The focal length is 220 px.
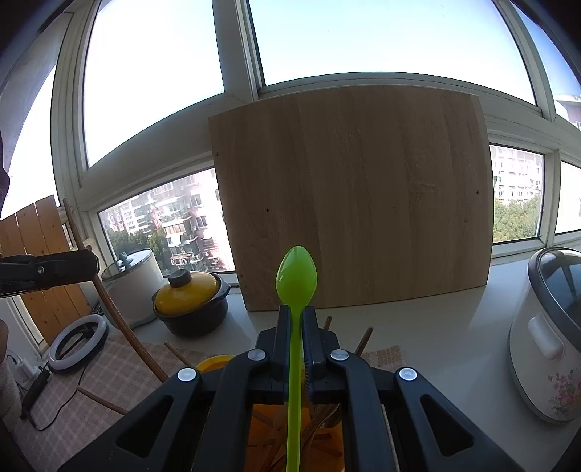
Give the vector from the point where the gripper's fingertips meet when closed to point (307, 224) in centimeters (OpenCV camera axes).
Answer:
(2.6, -8.6, 26.2)

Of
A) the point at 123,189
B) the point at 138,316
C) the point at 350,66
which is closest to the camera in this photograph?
the point at 350,66

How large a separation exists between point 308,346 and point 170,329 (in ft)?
1.404

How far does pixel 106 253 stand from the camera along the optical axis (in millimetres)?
628

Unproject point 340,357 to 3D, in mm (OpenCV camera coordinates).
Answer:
(19, 41, 79)

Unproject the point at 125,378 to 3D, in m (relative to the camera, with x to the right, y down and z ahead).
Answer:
(-0.332, 0.250, 0.298)

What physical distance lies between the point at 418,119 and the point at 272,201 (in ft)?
1.014

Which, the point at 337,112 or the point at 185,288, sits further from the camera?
the point at 185,288

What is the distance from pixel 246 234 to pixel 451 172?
40.5 centimetres

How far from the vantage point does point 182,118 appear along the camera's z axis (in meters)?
0.389

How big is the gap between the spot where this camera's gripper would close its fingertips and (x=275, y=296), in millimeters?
325

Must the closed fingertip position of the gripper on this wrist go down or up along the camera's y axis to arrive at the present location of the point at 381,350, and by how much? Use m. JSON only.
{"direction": "down", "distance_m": 0.117}

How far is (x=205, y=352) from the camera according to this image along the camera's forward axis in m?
0.368

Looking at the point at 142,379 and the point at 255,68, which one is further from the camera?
the point at 255,68

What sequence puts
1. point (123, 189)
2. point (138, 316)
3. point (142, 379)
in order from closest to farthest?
point (142, 379)
point (138, 316)
point (123, 189)

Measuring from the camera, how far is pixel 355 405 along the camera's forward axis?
5.4cm

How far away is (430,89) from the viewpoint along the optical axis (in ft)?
0.883

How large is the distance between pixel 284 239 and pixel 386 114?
29.4cm

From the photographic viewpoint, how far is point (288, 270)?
136 millimetres

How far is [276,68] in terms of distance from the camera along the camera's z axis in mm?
375

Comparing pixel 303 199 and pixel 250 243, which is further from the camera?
pixel 250 243

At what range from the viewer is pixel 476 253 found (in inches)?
13.67

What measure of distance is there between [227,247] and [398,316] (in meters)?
0.448

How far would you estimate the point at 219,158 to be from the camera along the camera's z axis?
0.378 m

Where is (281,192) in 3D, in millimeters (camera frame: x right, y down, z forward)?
(-18, -105, 381)

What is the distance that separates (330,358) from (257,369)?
0.092ft

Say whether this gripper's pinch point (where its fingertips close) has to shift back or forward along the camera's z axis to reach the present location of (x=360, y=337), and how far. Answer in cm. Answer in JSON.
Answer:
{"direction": "forward", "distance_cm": 22.0}
